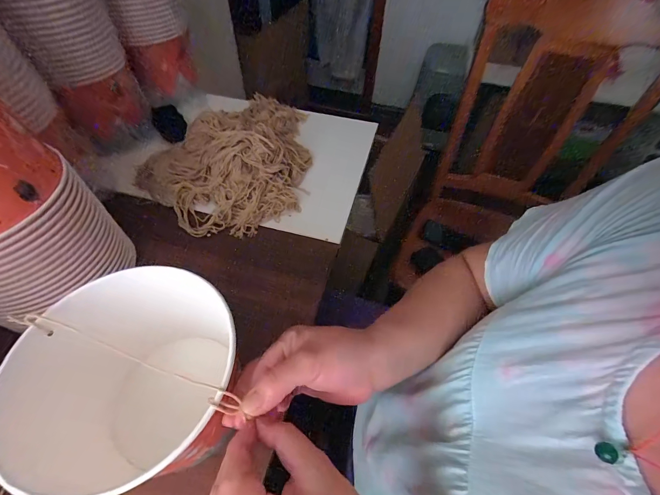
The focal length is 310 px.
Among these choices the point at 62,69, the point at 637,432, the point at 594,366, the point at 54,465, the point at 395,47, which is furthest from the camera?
the point at 62,69

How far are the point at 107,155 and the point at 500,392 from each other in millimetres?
623

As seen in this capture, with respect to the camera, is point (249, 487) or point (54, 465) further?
point (54, 465)

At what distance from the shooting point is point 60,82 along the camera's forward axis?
1.498 ft

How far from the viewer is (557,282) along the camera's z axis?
0.23 meters

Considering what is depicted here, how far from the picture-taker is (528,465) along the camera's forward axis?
7.80 inches

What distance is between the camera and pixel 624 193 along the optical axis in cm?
22.0

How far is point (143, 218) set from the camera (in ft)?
1.59

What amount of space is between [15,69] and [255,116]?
0.32 meters

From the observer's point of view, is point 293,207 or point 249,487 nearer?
point 249,487

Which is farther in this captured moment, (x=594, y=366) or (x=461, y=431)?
(x=461, y=431)

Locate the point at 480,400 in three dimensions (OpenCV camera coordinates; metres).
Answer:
(0.117, 0.120, 0.241)

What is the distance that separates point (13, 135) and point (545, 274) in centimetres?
47.1

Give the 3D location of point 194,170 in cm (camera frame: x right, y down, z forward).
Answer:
(-21.9, -12.5, 49.6)

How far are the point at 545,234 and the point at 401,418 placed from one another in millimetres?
247

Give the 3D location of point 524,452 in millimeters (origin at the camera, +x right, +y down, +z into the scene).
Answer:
(129, 136, 203)

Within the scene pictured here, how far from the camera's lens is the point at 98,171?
487mm

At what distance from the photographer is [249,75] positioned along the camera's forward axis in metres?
0.77

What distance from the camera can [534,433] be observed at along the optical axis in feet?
0.67

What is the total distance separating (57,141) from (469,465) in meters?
0.62

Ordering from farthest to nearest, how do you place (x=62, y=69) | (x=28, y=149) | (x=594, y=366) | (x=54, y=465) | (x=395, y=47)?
(x=62, y=69)
(x=395, y=47)
(x=28, y=149)
(x=54, y=465)
(x=594, y=366)

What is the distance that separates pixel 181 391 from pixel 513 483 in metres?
0.33

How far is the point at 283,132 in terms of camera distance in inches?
23.89
